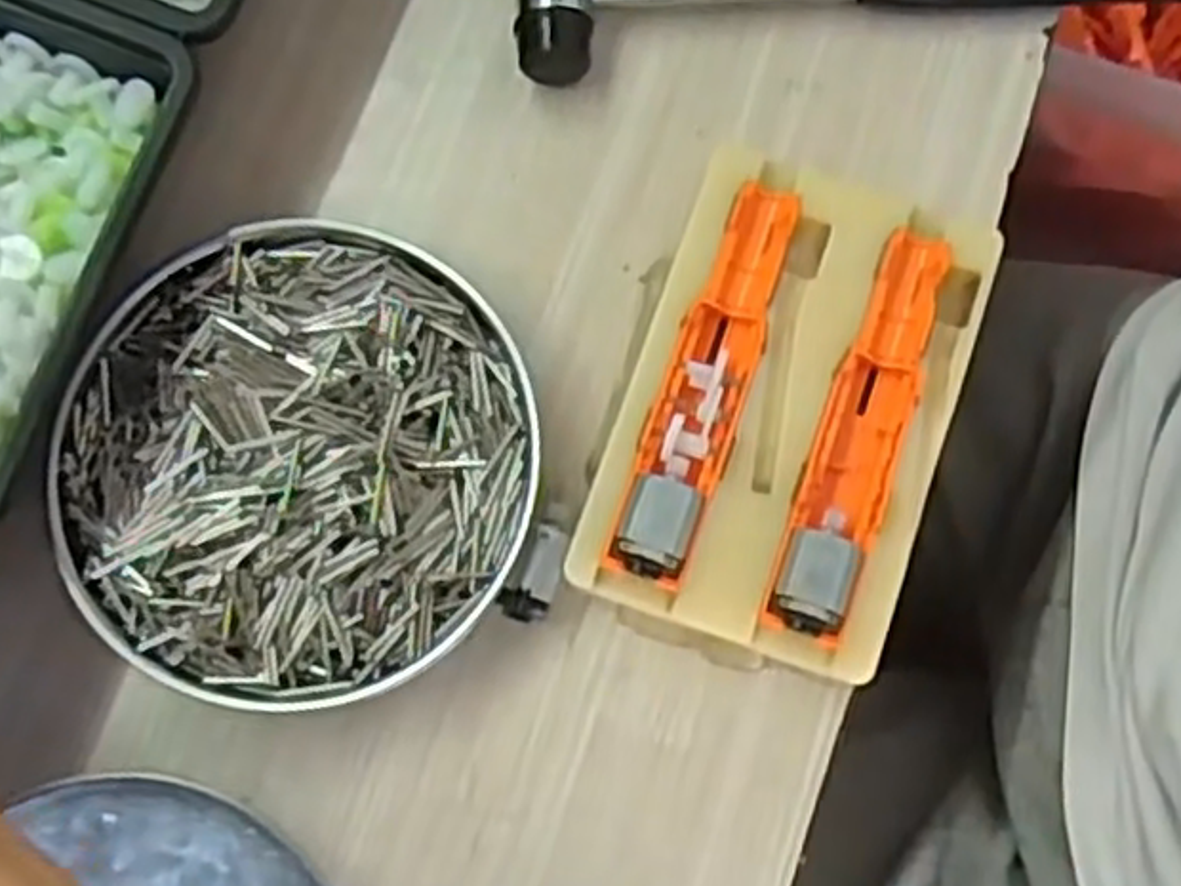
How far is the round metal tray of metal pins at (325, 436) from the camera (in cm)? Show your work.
Opposite edges: (46, 464), (541, 464)
True span ≈ 14.2 cm
Span in pixels = 541 - 46 = 495 px
Focal length ≈ 1260 px
Depth = focal length × true span / span in pixels = 1260 × 14.2 / 495 = 36.1 cm
